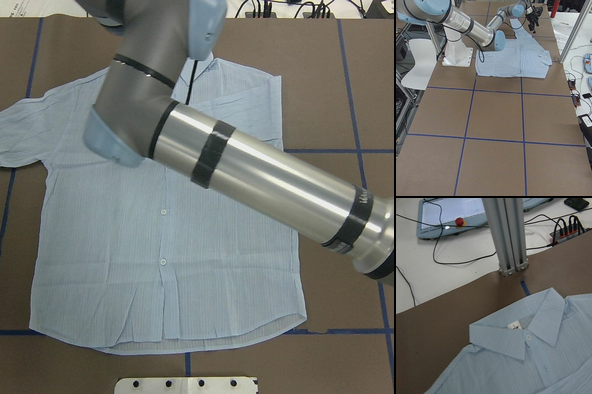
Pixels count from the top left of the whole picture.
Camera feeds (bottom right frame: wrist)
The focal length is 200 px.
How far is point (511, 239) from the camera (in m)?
0.392
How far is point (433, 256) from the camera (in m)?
0.710
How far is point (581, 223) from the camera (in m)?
0.656
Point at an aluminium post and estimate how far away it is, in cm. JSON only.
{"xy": [507, 230], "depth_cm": 36.5}
